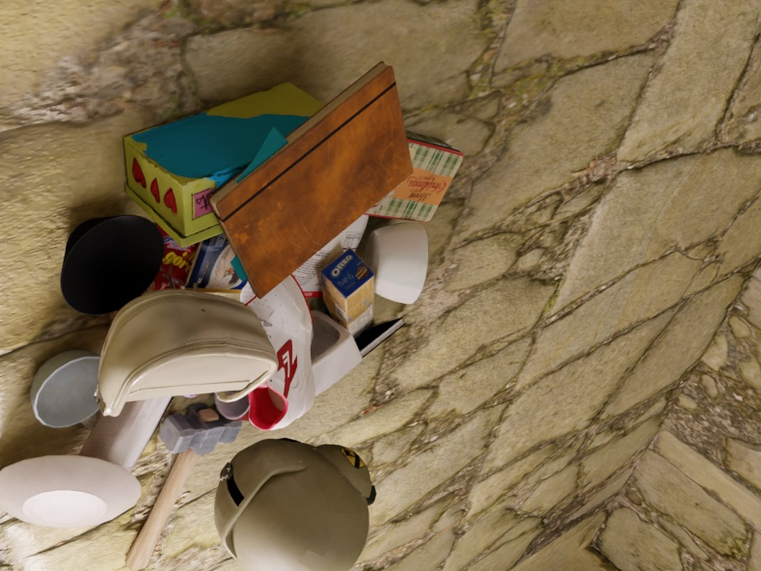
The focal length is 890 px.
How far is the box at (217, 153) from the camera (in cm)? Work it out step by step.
Edge pixels: (124, 171), (323, 105)
True span ≈ 22.3 cm
Apparent span = √((323 - 124)² + (171 - 105)²) = 210 px
Depth = focal length × true span / apparent span = 890 × 22.3 / 210 = 94.5 cm
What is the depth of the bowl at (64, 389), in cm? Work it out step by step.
Edge pixels: (66, 350), (66, 427)
True span ≈ 9.1 cm
Apparent span = 427 - 350 = 77 px
Depth = focal length × true span / apparent span = 890 × 9.1 / 77 = 105.2 cm
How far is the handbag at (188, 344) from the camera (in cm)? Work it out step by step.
Edge pixels: (97, 374), (275, 351)
True span ≈ 20.8 cm
Apparent span = √((275 - 97)² + (374 - 351)²) = 179 px
Depth = focal length × true span / apparent span = 890 × 20.8 / 179 = 103.4 cm
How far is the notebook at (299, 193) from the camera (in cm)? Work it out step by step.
Edge pixels: (232, 249), (401, 111)
True span ≈ 22.9 cm
Apparent span = √((401 - 232)² + (249 - 111)²) = 218 px
Depth = focal length × true span / apparent span = 890 × 22.9 / 218 = 93.5 cm
